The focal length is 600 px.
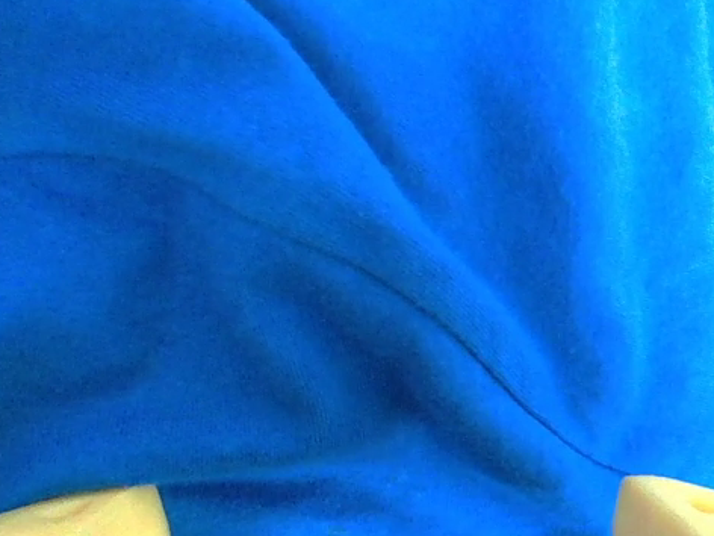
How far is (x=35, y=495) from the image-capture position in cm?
8.2

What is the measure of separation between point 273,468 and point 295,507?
0.40 inches

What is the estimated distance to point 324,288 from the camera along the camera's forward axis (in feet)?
0.307

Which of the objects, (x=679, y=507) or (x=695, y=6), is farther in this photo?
(x=695, y=6)

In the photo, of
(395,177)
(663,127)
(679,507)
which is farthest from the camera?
(663,127)

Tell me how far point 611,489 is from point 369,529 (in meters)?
0.048

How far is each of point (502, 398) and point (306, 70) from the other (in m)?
0.063

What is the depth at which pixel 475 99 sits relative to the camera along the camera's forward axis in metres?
0.105

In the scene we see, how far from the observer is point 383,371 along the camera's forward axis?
9.8 centimetres

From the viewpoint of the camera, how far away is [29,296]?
79 millimetres

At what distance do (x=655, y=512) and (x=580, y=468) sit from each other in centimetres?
3.0

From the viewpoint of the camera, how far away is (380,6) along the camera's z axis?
0.099 metres

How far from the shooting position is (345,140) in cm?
9.2

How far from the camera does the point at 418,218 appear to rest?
3.87 inches

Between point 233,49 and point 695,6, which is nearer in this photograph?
point 233,49

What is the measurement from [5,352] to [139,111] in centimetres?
3.6

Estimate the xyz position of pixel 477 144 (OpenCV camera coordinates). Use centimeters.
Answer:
(2.1, -2.2, 10.6)

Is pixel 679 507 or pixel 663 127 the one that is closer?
pixel 679 507

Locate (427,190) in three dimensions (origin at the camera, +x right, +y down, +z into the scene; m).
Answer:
(0.012, -0.013, 0.102)

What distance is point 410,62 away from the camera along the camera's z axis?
0.101m

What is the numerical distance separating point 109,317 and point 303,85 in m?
0.043

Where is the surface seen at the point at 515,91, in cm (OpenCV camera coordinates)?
(2.8, -3.1, 10.6)

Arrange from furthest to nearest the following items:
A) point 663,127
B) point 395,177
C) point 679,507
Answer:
1. point 663,127
2. point 395,177
3. point 679,507
